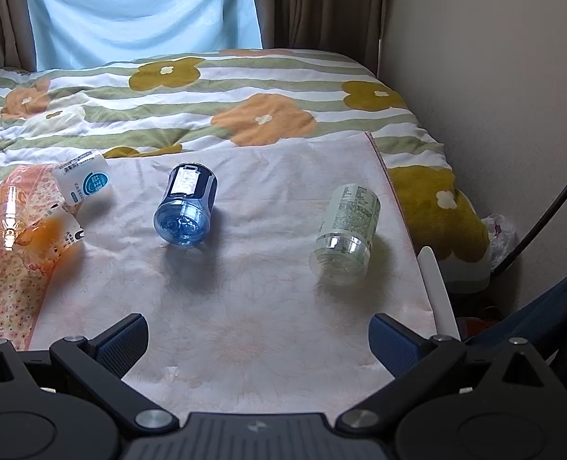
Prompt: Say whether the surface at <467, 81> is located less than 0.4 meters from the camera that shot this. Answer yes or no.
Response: No.

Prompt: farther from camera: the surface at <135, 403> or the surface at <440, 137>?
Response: The surface at <440, 137>.

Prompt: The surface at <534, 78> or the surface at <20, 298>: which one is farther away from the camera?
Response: The surface at <534, 78>.

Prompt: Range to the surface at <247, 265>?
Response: 0.391 meters.

